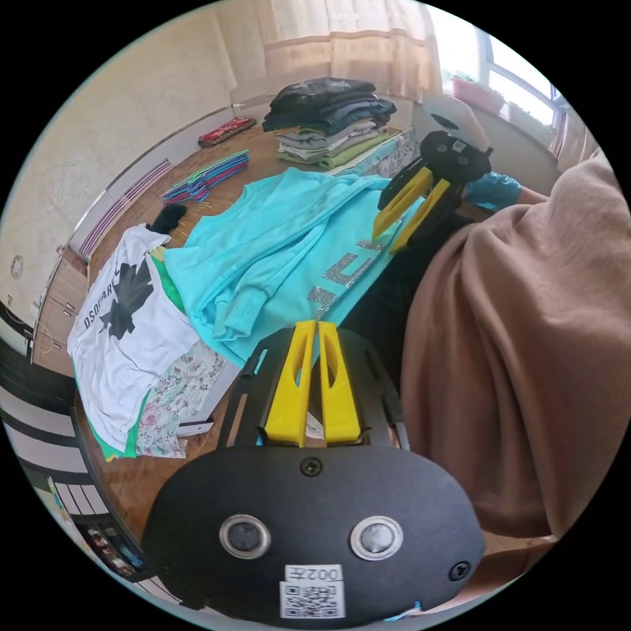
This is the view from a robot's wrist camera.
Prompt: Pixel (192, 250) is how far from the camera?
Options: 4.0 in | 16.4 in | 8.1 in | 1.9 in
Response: 16.4 in

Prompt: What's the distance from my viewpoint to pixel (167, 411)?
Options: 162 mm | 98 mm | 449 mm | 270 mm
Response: 449 mm

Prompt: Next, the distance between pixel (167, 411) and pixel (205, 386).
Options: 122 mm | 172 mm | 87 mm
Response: 172 mm

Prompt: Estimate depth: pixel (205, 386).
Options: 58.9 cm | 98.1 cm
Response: 58.9 cm

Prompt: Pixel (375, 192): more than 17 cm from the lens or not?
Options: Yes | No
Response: Yes

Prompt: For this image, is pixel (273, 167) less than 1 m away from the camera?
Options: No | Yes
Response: Yes

